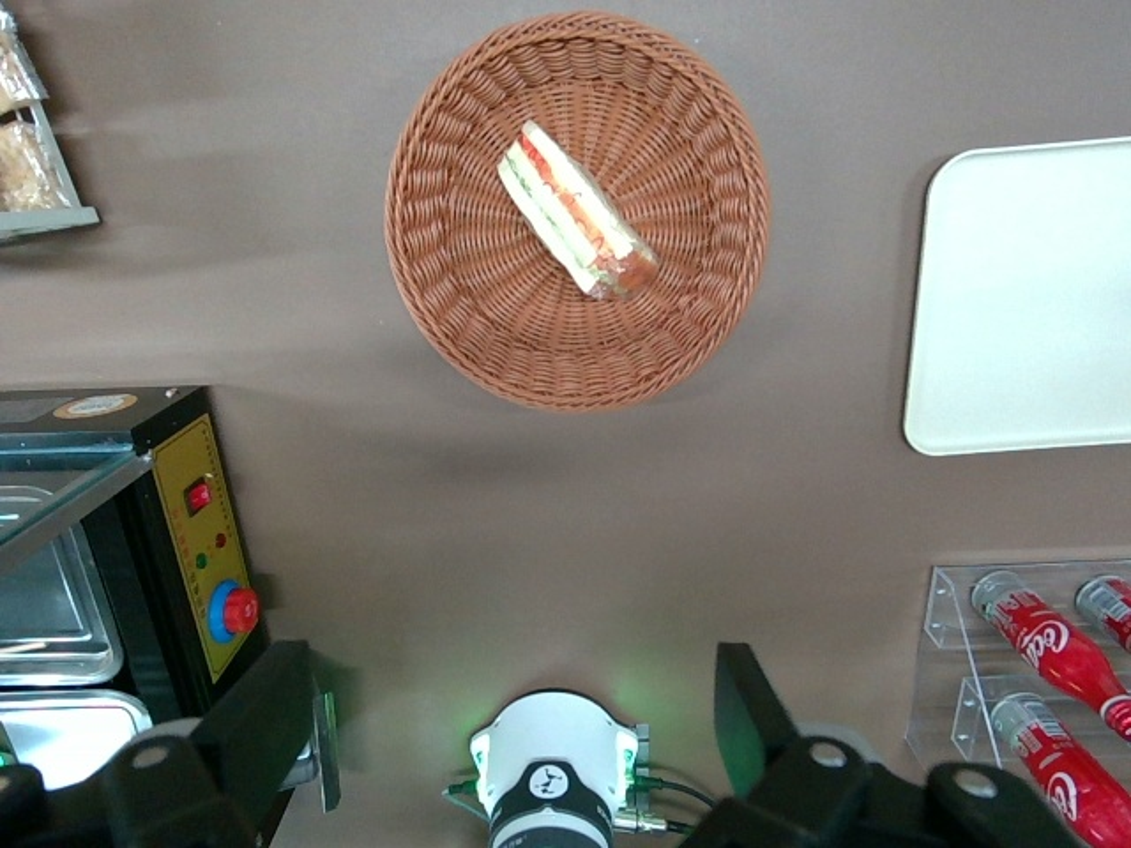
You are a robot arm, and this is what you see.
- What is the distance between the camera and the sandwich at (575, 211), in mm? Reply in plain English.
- It's 476 mm away.
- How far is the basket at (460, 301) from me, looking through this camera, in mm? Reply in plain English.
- Its depth is about 583 mm.
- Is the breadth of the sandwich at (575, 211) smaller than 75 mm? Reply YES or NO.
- YES
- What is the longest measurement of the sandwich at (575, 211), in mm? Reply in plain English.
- Roughly 144 mm.
